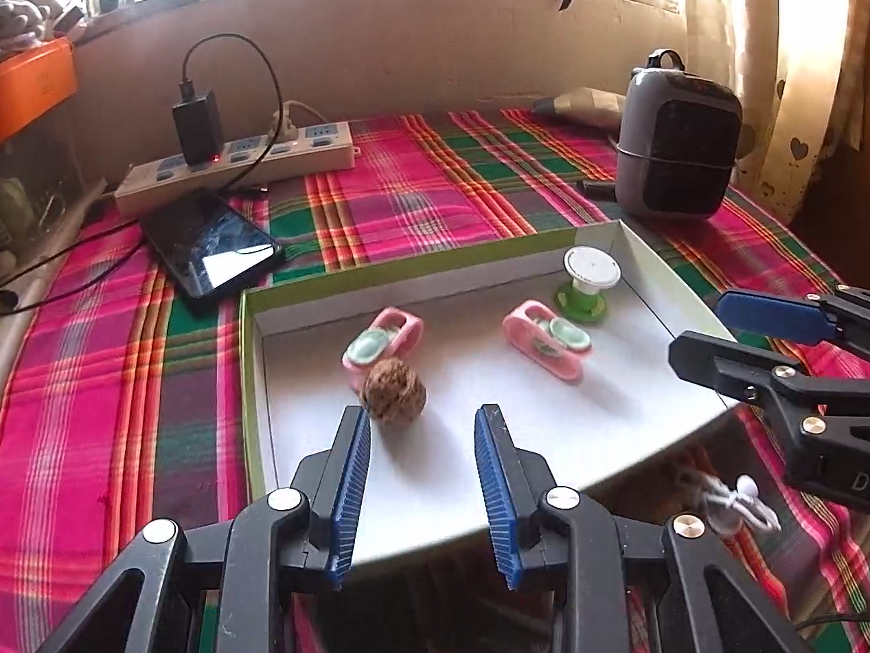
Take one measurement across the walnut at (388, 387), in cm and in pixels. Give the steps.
Real size ≈ 2.8 cm
Opposite edges: (375, 365), (409, 420)
Apparent size = sqrt((409 - 375)^2 + (420 - 365)^2) = 65 px
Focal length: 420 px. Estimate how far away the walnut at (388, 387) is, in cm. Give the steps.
Depth = focal length * real size / apparent size = 420 * 2.8 / 65 = 18.1 cm
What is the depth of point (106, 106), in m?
0.387
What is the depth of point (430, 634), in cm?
12.7
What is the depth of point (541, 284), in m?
0.267
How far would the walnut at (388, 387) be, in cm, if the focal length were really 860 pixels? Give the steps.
Depth = focal length * real size / apparent size = 860 * 2.8 / 65 = 37.0 cm
